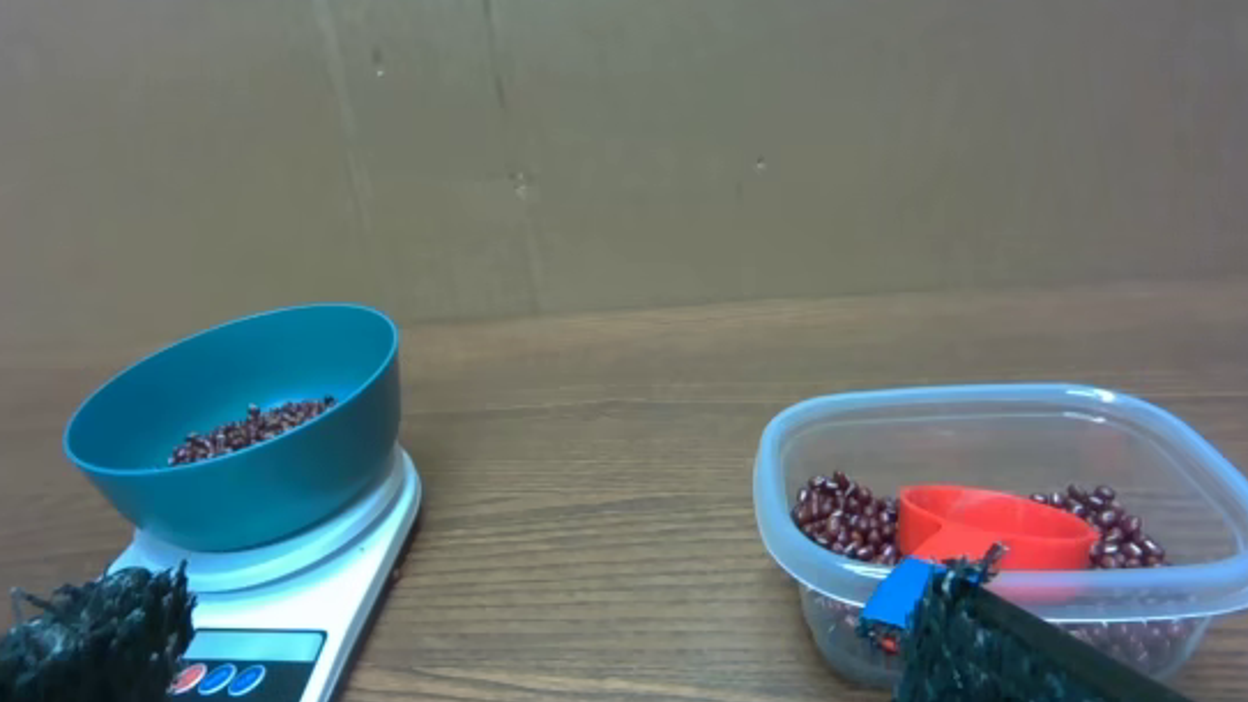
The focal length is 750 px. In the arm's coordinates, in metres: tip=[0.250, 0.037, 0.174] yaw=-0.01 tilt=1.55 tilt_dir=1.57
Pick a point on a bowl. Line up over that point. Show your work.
Bowl: pixel (224, 502)
Spot straight below the gripper: below the image
Gap right in the image ≈ -0.166 m
Gap up in the image ≈ 0.190 m
Image right, in the arm's axes = (cos(yaw), sin(yaw)) = (cos(-0.01), sin(-0.01)) = (1.000, -0.010)
Image up, in the arm's axes = (-sin(yaw), cos(yaw)) = (0.010, 1.000)
Move = gap right * image right + gap up * image up = -0.166 * (1.000, -0.010) + 0.190 * (0.010, 1.000) = (-0.164, 0.192) m
Goal = tip + move = (0.250, 0.037) + (-0.164, 0.192) = (0.086, 0.229) m
Length of the move = sqrt((-0.164)^2 + 0.192^2) = 0.253 m
Lined up to begin with (within 0.02 m)? 0.253 >= 0.02, so no
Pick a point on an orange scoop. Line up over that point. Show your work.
Orange scoop: pixel (956, 521)
Spot straight below the gripper: below the image
Gap right in the image ≈ 0.128 m
Gap up in the image ≈ 0.145 m
Image right, in the arm's axes = (cos(yaw), sin(yaw)) = (cos(-0.01), sin(-0.01)) = (1.000, -0.010)
Image up, in the arm's axes = (-sin(yaw), cos(yaw)) = (0.010, 1.000)
Move = gap right * image right + gap up * image up = 0.128 * (1.000, -0.010) + 0.145 * (0.010, 1.000) = (0.129, 0.144) m
Goal = tip + move = (0.250, 0.037) + (0.129, 0.144) = (0.379, 0.181) m
Length of the move = sqrt(0.129^2 + 0.144^2) = 0.193 m
Lined up to begin with (within 0.02 m)? 0.193 >= 0.02, so no
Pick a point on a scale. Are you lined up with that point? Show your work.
Scale: pixel (291, 592)
Spot straight below the gripper: below the image
Gap right in the image ≈ -0.151 m
Gap up in the image ≈ 0.189 m
Image right, in the arm's axes = (cos(yaw), sin(yaw)) = (cos(-0.01), sin(-0.01)) = (1.000, -0.010)
Image up, in the arm's axes = (-sin(yaw), cos(yaw)) = (0.010, 1.000)
Move = gap right * image right + gap up * image up = -0.151 * (1.000, -0.010) + 0.189 * (0.010, 1.000) = (-0.149, 0.191) m
Goal = tip + move = (0.250, 0.037) + (-0.149, 0.191) = (0.101, 0.228) m
Length of the move = sqrt((-0.149)^2 + 0.191^2) = 0.242 m
Lined up (within 0.02 m)? 0.242 >= 0.02, so no
